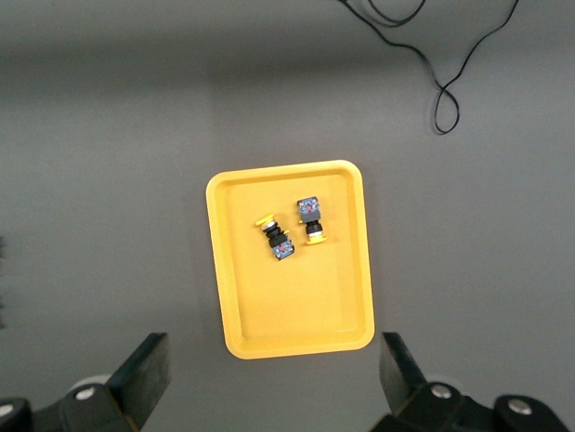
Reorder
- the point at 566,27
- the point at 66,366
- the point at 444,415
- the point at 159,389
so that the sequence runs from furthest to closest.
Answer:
1. the point at 66,366
2. the point at 566,27
3. the point at 159,389
4. the point at 444,415

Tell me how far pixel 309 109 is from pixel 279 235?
0.225 meters

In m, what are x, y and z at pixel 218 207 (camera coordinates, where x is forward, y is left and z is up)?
(0.625, 0.119, 0.014)

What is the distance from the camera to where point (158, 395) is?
13.8 centimetres

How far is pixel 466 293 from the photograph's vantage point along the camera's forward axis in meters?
0.643

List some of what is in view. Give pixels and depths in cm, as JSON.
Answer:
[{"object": "yellow tray", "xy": [298, 310], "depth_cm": 65.7}]

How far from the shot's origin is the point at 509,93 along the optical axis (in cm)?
60.6

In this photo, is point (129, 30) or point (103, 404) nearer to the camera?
point (103, 404)

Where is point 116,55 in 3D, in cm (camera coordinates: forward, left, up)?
(62.8, 29.9, 28.1)

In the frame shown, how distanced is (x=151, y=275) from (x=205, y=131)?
0.924ft

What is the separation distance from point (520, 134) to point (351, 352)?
1.604ft

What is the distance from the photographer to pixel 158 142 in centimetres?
64.0

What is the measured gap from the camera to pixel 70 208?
65.9 cm

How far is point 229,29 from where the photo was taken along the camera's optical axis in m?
0.616

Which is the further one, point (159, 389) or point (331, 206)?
point (331, 206)

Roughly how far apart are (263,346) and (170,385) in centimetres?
20.2

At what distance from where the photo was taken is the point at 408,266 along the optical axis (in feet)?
2.109

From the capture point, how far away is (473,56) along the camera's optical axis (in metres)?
0.603
